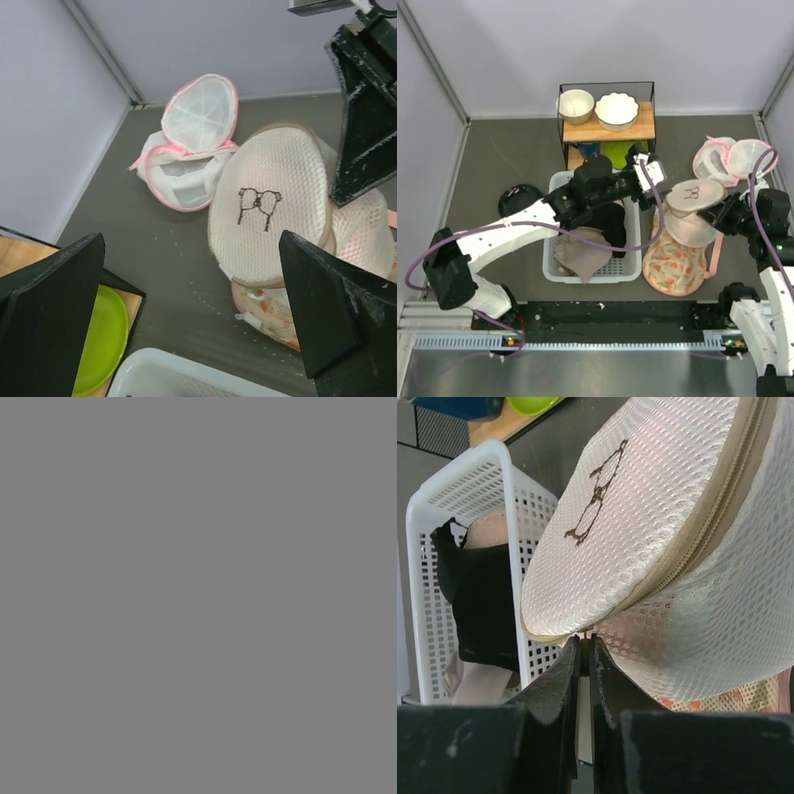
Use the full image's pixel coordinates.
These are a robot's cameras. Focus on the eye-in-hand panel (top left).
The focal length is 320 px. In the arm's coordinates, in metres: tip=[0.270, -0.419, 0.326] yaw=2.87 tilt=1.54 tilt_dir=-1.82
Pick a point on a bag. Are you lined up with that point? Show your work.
Bag: pixel (283, 202)
Where the gripper would land if lowered vertically: (302, 366)
Offset right in the image ≈ 0.033 m (measured parallel to the ground, though from here the point appears left of the landing spot)
Offset up in the image ≈ 0.099 m
Image right, in the arm's axes = (cos(yaw), sin(yaw)) = (cos(2.87), sin(2.87)) = (-0.963, 0.268)
Image up, in the arm's axes = (-sin(yaw), cos(yaw)) = (-0.268, -0.963)
Move = offset right × image right + offset up × image up = 0.033 × (-0.963, 0.268) + 0.099 × (-0.268, -0.963) = (-0.058, -0.086) m
Goal = tip + move = (0.270, -0.419) + (-0.058, -0.086) = (0.212, -0.505) m
Length of the move = √((-0.058)² + (-0.086)²) = 0.104 m
Lined up (within 0.02 m)? 0.104 ≥ 0.02, so no
